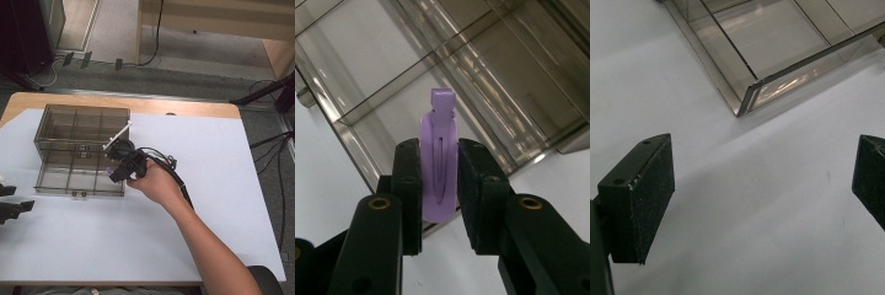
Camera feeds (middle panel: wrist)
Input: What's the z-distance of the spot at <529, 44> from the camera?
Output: 15.6 centimetres
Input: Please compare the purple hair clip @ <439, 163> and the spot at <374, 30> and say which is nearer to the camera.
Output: The purple hair clip @ <439, 163>
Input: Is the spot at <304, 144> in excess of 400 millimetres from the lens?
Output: No
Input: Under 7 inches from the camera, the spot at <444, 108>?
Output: Yes
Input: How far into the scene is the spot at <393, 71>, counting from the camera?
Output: 15.8 centimetres
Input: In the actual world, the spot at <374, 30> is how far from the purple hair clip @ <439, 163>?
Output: 10.9 centimetres
